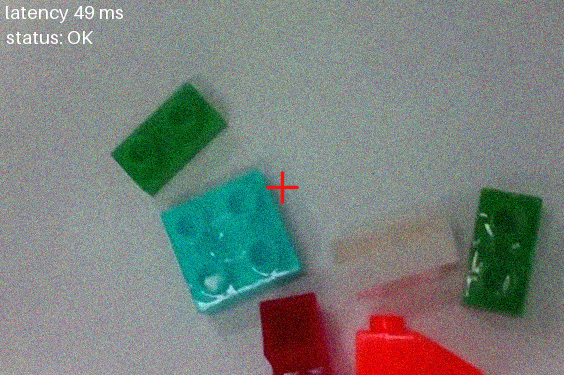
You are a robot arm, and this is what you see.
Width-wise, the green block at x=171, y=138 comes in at 2 cm.
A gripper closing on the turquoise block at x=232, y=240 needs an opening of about 3 cm.
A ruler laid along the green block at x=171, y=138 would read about 3 cm.
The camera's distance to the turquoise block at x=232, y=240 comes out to 23 cm.
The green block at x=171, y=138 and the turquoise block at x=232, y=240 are 4 cm apart.
